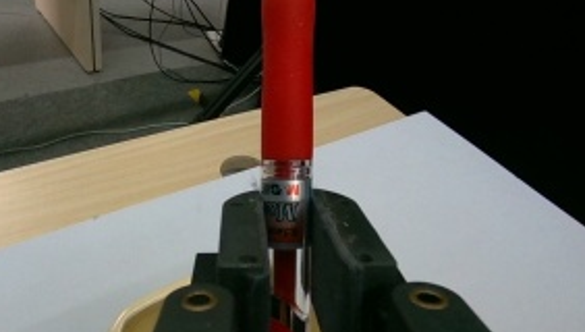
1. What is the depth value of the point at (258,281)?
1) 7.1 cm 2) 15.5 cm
1) 7.1 cm
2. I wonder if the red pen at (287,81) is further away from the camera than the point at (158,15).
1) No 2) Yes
1) No
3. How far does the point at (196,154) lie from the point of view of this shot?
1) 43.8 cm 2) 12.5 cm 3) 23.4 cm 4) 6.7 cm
1) 43.8 cm
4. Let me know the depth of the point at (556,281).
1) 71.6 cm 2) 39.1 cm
2) 39.1 cm
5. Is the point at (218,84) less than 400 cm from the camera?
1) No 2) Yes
2) Yes
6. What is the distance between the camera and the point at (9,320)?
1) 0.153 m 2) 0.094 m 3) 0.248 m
3) 0.248 m
